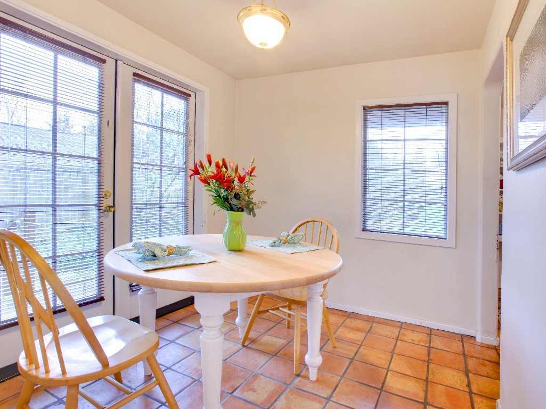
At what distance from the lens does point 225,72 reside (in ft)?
10.8

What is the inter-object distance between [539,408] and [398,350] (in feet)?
4.04

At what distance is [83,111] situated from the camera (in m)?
2.18

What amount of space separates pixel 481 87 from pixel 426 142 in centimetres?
56

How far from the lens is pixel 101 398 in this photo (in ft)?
5.33

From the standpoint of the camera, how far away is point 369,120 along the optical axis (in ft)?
9.31

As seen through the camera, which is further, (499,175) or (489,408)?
(499,175)

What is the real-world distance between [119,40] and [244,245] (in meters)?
1.81

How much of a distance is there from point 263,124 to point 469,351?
2.75 metres

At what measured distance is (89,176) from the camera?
2222 mm

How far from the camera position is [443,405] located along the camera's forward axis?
1.57 meters

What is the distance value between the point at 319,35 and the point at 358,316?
243cm

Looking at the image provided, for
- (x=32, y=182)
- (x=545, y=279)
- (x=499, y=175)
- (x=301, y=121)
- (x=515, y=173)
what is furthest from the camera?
(x=301, y=121)

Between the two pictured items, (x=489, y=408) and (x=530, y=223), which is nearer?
(x=530, y=223)

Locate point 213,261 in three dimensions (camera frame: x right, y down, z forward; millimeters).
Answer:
(-278, 270, 1461)

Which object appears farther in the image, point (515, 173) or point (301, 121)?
point (301, 121)

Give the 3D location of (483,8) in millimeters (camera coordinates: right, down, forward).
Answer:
(1379, -1278, 1928)

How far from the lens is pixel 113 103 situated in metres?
2.36

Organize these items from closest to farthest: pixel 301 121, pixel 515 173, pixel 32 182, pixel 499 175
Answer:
pixel 515 173 → pixel 32 182 → pixel 499 175 → pixel 301 121

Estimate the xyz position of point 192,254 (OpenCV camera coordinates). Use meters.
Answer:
(-0.41, 0.26, 1.59)

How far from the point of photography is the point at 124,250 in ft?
5.55

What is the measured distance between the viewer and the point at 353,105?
288 centimetres

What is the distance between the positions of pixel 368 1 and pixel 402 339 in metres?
2.43
